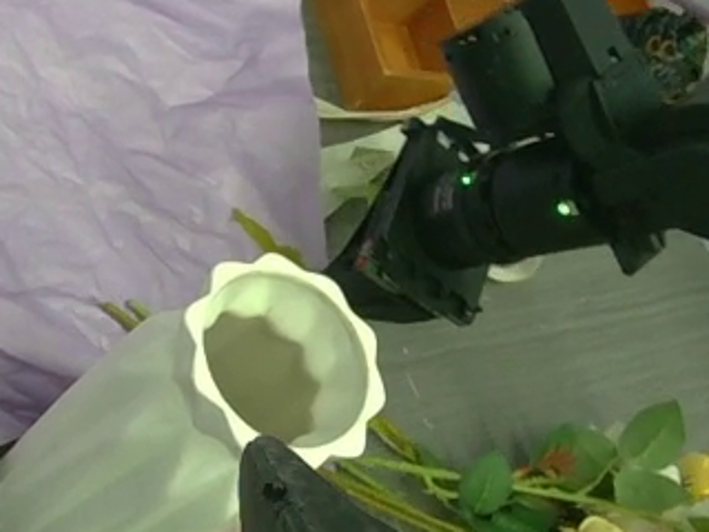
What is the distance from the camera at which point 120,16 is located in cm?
63.1

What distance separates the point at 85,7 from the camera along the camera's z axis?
2.030ft

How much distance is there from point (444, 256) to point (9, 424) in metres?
0.244

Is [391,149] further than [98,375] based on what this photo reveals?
Yes

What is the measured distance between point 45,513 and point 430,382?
1.110 feet

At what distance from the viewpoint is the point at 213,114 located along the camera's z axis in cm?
64.1

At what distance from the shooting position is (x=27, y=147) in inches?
21.80

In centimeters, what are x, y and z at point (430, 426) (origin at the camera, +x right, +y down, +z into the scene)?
(4.7, 10.5, 64.3)

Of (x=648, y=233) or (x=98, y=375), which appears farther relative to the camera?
(x=648, y=233)

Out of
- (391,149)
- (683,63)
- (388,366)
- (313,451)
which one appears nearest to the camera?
(313,451)

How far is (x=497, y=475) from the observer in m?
0.610

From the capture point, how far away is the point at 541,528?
0.613m

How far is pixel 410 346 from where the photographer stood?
66.5 cm

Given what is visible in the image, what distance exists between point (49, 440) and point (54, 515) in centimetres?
3.2

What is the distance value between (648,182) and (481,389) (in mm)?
275

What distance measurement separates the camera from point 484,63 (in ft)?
1.504

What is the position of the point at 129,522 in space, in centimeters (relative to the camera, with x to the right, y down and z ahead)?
(-8.0, 9.3, 33.5)

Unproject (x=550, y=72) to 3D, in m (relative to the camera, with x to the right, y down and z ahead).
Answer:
(0.082, -0.085, 0.460)

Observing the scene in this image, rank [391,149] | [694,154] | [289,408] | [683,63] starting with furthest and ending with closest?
[683,63], [391,149], [694,154], [289,408]

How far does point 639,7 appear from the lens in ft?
3.107

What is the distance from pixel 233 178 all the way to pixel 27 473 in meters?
0.296

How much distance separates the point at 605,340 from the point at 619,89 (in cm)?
36.4

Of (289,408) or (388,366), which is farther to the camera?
(388,366)
